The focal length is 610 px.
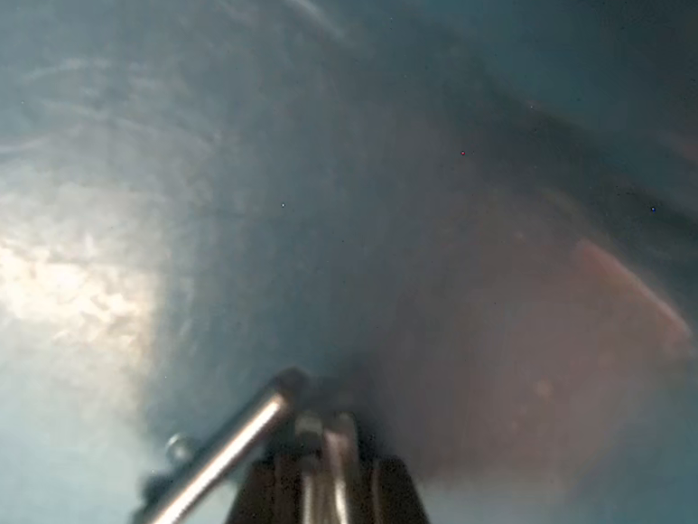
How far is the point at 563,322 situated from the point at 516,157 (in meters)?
0.03

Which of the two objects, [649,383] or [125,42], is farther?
[649,383]

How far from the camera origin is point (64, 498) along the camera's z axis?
4.16 inches

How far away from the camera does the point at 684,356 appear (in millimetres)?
98

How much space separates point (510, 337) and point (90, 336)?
6.3 cm

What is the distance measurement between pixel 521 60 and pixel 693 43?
0.02 m

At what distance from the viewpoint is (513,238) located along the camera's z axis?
0.09m

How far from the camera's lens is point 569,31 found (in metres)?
0.08

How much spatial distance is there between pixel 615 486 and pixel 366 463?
1.65 inches

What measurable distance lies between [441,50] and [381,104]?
1.0cm

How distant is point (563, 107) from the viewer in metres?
0.08

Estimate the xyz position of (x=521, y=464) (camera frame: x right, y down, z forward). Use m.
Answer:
(0.028, 0.030, 0.106)

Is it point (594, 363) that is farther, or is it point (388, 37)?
point (594, 363)

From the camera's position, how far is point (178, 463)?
10.4cm

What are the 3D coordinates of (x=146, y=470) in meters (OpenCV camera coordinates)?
(-0.032, 0.030, 0.104)

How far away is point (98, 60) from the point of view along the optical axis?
77mm

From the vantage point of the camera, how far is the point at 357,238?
0.09m

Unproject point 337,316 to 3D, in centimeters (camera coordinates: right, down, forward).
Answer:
(-0.2, 0.7, 9.4)

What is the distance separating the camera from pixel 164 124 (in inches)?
3.18

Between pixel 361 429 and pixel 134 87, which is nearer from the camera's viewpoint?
pixel 134 87

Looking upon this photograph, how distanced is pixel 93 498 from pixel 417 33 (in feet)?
0.28
